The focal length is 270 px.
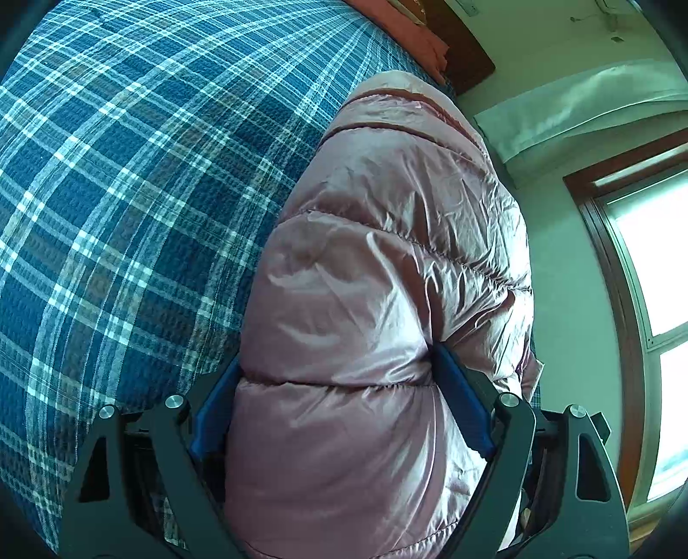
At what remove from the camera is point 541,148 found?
631mm

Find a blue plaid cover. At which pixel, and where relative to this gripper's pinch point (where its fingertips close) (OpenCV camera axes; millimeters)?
(128, 193), offset (-100, -75, -42)

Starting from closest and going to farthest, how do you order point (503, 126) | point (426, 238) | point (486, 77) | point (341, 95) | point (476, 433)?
1. point (476, 433)
2. point (426, 238)
3. point (341, 95)
4. point (503, 126)
5. point (486, 77)

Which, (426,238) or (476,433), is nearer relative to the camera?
(476,433)

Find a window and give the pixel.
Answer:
[653,279]

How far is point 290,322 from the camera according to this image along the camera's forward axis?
85 mm

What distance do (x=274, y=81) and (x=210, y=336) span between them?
200 millimetres

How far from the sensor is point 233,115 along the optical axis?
0.140 m

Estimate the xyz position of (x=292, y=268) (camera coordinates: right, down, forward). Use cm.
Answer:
(-1.8, -0.4, 9.0)

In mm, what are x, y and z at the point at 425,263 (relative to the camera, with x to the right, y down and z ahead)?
(30, -6, 97)

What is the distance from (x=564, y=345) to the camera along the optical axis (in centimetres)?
54.1

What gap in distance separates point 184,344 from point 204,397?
3.6 centimetres

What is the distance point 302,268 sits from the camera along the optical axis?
0.090 meters

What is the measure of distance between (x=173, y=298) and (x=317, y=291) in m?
0.067

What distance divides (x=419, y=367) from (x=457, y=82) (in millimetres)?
1825

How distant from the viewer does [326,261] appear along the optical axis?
0.291 feet

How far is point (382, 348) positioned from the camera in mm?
86

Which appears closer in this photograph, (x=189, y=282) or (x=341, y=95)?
(x=189, y=282)

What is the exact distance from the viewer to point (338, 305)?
0.085 m
